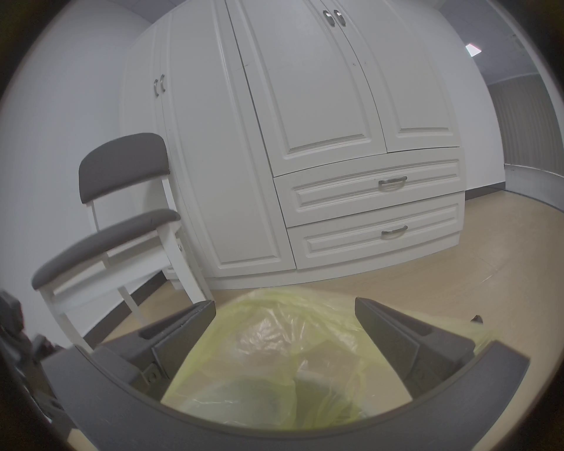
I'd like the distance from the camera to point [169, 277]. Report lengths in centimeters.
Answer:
75.5 centimeters
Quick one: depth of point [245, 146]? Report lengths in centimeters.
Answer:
48.0 centimeters
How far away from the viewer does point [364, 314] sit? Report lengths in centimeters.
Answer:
7.8 centimeters
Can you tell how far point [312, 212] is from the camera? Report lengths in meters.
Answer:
0.516 meters
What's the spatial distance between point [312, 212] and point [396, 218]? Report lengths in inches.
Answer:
12.4 inches
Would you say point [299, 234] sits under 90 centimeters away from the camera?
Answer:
Yes
